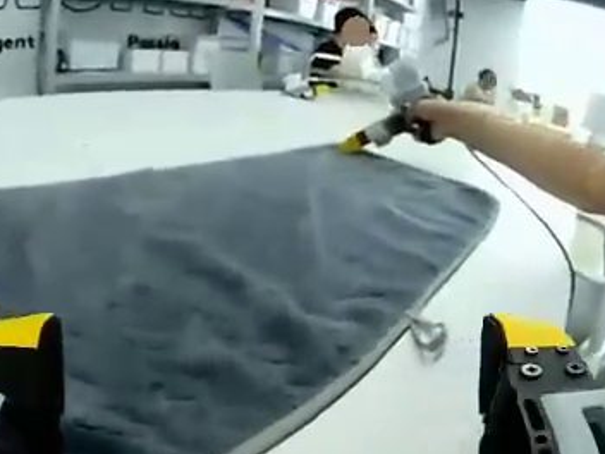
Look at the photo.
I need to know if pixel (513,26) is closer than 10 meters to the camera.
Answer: Yes.
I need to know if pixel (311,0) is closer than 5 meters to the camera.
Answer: Yes.
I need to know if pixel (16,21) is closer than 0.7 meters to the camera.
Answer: No.
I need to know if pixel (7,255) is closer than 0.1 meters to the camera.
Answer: No.
